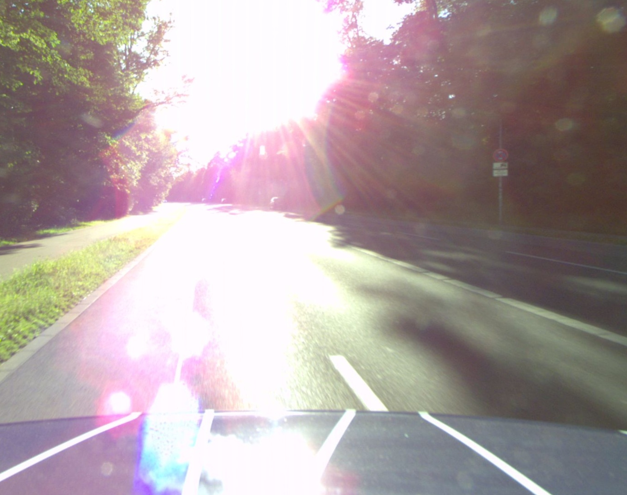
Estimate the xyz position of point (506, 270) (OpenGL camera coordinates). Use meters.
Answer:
(3.68, -0.39, -9.78)

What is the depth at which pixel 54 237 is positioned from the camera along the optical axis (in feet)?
52.8

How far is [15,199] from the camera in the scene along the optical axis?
14476 millimetres

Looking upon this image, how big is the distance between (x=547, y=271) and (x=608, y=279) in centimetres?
95

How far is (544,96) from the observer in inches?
780

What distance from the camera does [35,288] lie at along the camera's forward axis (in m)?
6.62

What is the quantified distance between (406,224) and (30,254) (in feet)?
55.5

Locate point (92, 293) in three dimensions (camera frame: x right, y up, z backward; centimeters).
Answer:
(-397, -87, -695)

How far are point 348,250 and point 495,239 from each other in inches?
201

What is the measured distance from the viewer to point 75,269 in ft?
26.4

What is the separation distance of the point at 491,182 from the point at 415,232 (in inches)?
450

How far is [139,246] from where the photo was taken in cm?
1350

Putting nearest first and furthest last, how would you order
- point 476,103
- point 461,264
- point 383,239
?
point 461,264 → point 383,239 → point 476,103

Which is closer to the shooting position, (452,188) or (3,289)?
(3,289)

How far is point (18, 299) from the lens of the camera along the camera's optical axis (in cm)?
591

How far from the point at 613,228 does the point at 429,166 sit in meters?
14.1

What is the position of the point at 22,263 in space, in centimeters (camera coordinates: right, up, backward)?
(-774, -51, -977)

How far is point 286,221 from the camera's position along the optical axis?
88.4 feet

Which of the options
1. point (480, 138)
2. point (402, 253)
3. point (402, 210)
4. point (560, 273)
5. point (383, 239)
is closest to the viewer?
point (560, 273)

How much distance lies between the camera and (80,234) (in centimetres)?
1781

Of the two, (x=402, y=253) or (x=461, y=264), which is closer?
(x=461, y=264)

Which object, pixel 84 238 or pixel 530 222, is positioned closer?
pixel 84 238

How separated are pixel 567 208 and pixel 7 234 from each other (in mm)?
24697
